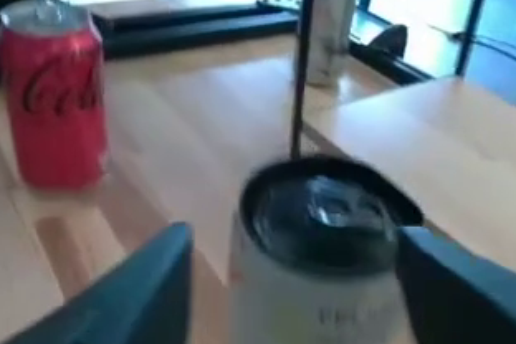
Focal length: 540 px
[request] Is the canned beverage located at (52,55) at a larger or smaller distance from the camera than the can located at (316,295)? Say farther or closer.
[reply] farther
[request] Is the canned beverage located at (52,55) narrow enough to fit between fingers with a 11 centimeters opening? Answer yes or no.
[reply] yes
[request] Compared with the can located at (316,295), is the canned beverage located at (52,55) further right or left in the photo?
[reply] left
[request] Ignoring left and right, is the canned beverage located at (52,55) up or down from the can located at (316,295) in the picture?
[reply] up
